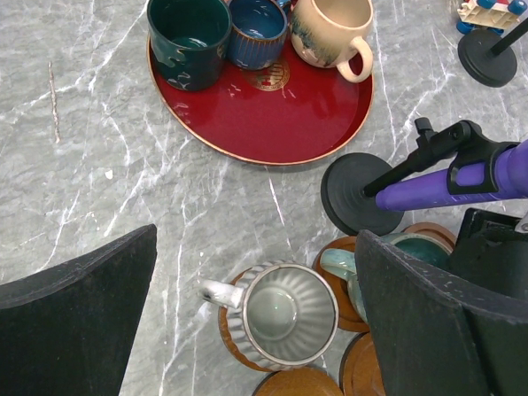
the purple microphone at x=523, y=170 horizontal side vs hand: Right
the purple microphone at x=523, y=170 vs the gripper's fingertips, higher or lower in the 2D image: Higher
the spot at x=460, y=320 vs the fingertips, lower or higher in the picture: Lower
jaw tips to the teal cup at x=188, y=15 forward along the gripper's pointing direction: 0.338 metres
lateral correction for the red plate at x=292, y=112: Right
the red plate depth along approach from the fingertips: 0.297 metres
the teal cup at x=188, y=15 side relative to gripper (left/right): Left
